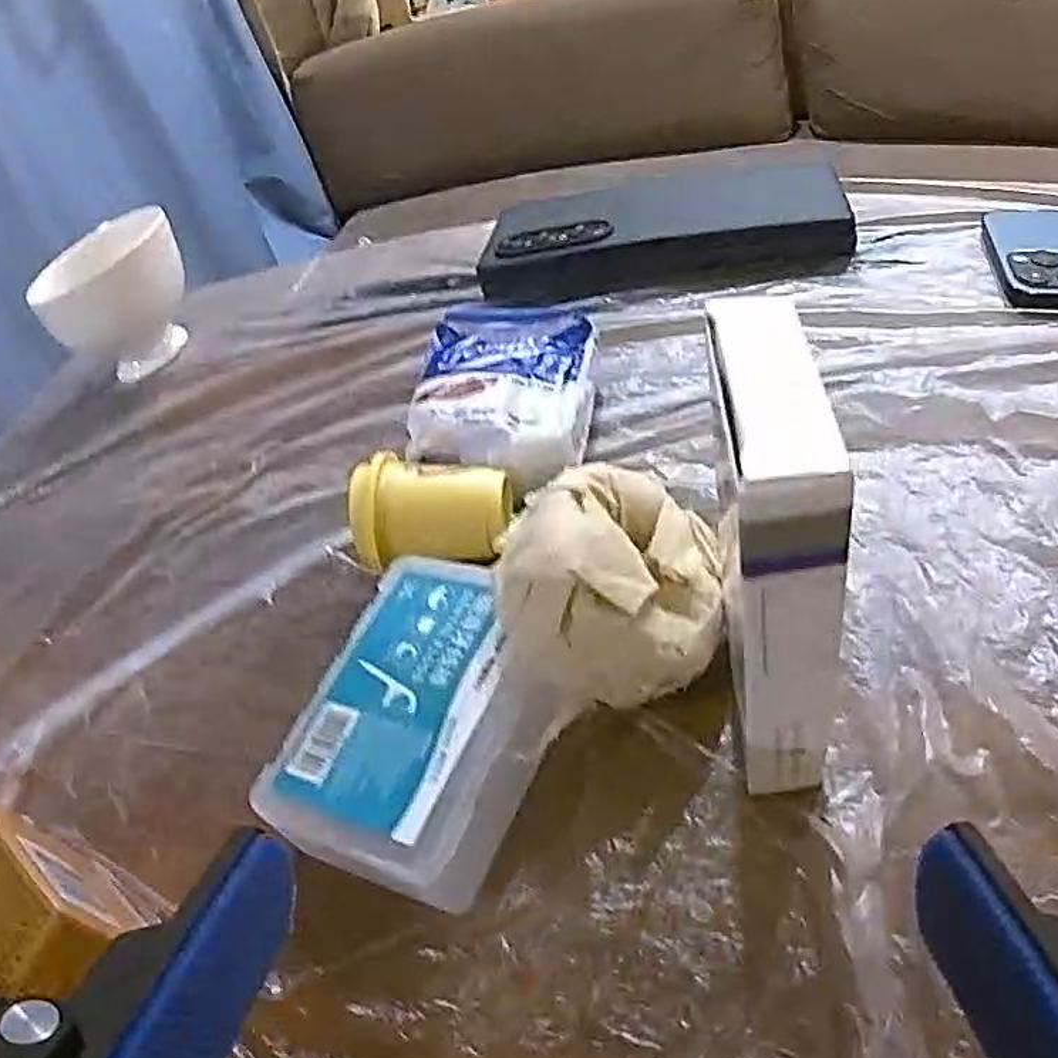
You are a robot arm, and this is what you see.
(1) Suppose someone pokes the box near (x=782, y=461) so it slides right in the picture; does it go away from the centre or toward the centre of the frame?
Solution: Away from the centre.
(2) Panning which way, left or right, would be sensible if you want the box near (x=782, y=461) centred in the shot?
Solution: Right.
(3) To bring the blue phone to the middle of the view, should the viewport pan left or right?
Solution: Right.
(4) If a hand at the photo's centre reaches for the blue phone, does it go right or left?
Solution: Right.
